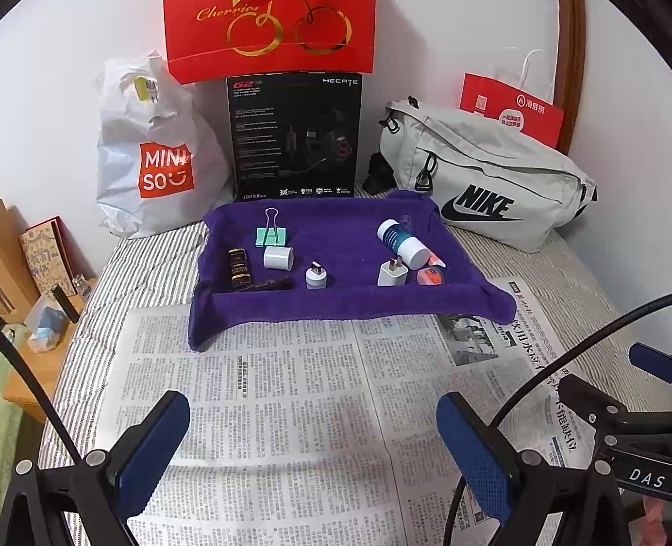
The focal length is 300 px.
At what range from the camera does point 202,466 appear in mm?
185

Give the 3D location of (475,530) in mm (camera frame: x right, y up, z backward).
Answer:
(120, -200, -152)

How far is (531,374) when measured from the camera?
26.8cm

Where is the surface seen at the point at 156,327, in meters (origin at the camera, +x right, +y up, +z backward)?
(-0.203, -0.058, -0.289)

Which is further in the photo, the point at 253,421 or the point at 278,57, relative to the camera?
the point at 278,57

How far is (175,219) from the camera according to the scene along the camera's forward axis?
0.428 metres

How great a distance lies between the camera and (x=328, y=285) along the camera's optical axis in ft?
1.165

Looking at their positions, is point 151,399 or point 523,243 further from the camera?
point 523,243

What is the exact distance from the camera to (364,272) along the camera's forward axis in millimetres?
377

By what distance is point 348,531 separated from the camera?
0.514 ft

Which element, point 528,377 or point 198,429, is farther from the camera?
point 528,377

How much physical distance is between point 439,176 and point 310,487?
44.8 centimetres

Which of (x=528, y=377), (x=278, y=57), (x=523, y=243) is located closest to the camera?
(x=528, y=377)

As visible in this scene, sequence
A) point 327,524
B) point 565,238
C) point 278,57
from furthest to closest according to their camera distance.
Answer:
point 565,238 > point 278,57 > point 327,524

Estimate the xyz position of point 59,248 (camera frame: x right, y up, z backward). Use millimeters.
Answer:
(-677, 89, -501)

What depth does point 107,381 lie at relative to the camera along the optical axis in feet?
0.767

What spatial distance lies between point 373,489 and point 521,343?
24.5 cm

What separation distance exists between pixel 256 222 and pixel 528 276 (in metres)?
0.440

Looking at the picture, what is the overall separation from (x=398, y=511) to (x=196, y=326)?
24.6 cm

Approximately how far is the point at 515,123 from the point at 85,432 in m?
0.824

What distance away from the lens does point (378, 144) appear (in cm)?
57.4

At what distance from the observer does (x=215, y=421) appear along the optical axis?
219mm

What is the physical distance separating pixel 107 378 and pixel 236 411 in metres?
0.160
